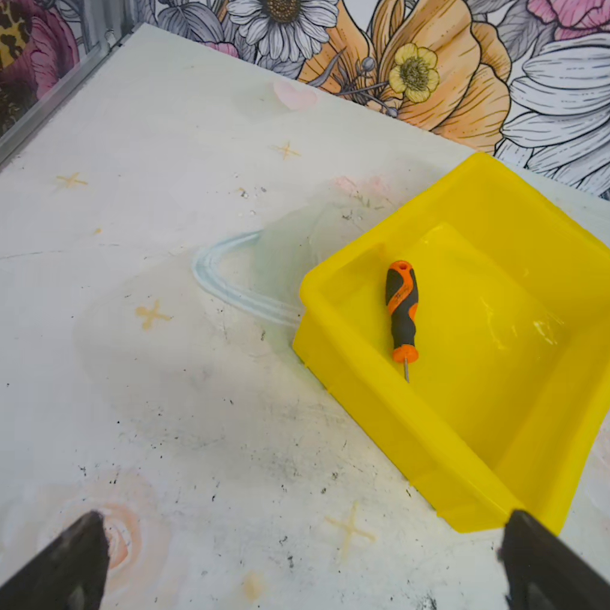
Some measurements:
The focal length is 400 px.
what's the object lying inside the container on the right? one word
Screwdriver
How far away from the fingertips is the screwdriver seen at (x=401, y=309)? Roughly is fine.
24 cm
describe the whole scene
A yellow plastic bin sits on the right side of a scuffed white surface painted with faint crosses and a pale ringed planet, and a black and orange screwdriver lies inside it. Behind the surface is a floral backdrop with orange, pink and black-and-white flowers. Two dark, blurry gripper fingers show at the bottom corners.
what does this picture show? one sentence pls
A wrist camera view of a yellow bin holding a black and orange screwdriver, on a worn white surface in front of a floral-patterned backdrop.
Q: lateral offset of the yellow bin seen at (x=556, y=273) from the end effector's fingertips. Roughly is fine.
Right by 23 cm
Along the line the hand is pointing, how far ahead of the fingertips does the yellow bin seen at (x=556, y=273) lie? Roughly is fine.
28 cm
